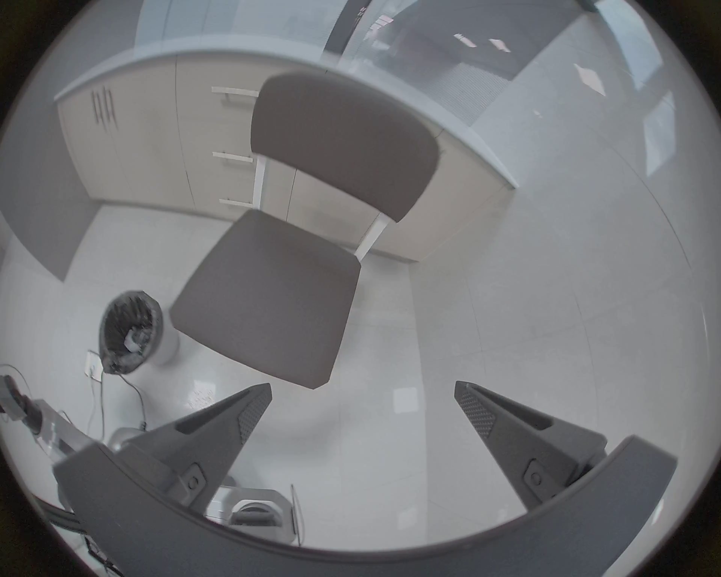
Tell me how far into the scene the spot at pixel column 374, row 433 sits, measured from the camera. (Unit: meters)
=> 0.770 meters.
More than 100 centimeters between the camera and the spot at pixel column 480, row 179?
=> No.
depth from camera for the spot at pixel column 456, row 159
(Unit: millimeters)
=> 547 millimeters.
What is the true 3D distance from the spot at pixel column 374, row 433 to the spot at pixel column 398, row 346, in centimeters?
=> 45.6 centimeters.
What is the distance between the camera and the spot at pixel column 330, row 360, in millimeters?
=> 410 millimeters.
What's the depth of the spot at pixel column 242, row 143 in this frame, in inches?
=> 18.8 inches.
